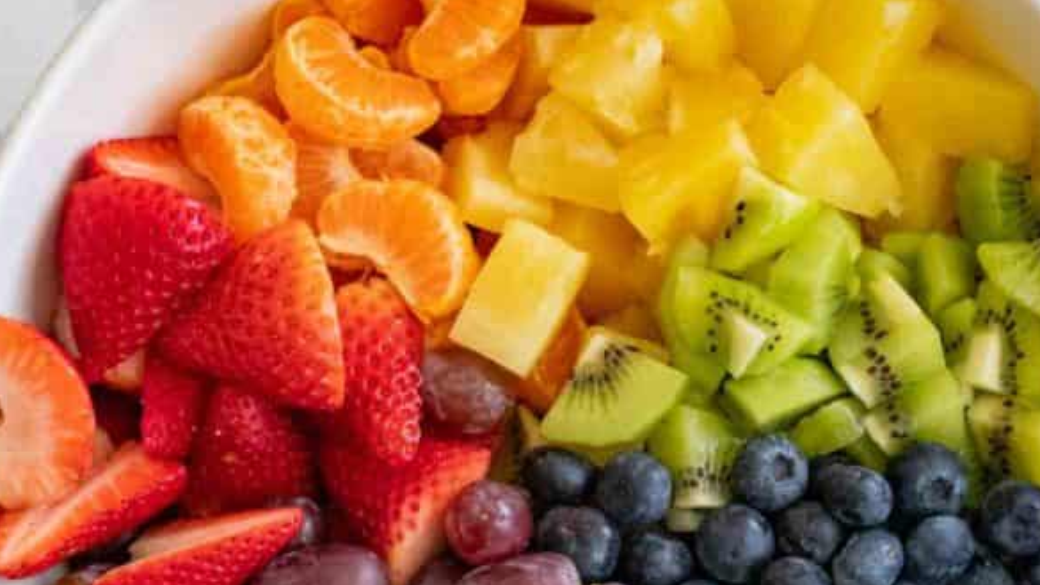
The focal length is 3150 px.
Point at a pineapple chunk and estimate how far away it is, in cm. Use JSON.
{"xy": [964, 107], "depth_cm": 61.0}
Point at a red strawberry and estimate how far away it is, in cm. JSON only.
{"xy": [185, 576], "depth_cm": 57.8}
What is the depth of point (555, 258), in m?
0.598
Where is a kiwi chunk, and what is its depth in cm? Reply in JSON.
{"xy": [612, 395], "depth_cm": 59.7}
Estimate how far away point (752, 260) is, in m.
0.602
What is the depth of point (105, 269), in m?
0.583
